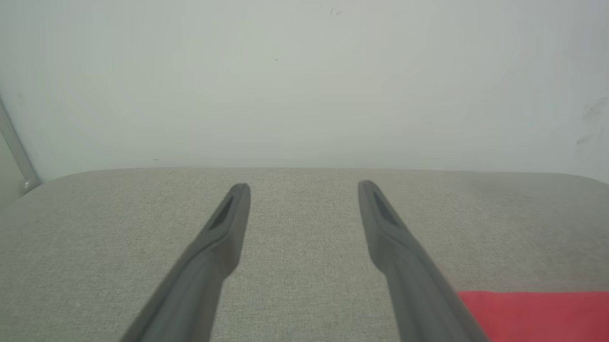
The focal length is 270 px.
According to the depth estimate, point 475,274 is 284mm from the camera.
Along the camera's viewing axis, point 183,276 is 66mm out.
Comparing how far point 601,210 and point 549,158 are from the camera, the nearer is point 601,210.
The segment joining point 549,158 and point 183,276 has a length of 968mm.
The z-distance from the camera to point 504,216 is 377mm.
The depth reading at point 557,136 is 684mm.
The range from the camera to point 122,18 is 491mm.
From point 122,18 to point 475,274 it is 677mm.
